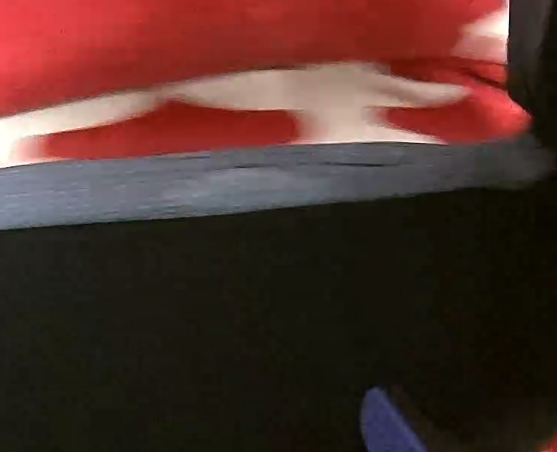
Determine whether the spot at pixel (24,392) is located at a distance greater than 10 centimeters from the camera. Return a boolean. true
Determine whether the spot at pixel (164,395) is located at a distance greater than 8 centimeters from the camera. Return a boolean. true
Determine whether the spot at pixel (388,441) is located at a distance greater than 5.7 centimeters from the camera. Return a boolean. true
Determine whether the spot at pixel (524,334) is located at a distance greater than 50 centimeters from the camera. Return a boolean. false
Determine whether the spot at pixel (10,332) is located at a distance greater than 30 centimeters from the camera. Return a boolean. false
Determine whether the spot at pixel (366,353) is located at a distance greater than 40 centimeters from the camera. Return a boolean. false
